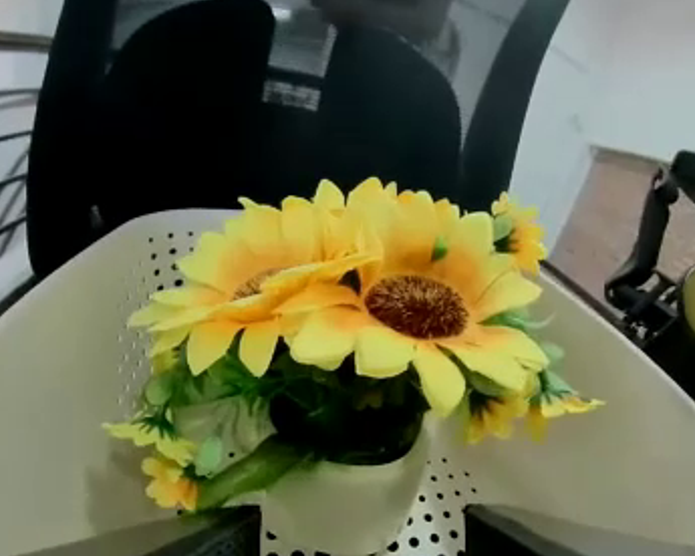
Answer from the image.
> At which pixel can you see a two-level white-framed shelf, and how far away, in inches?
Not in view.
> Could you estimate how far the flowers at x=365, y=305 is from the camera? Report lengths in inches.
3.8 inches.
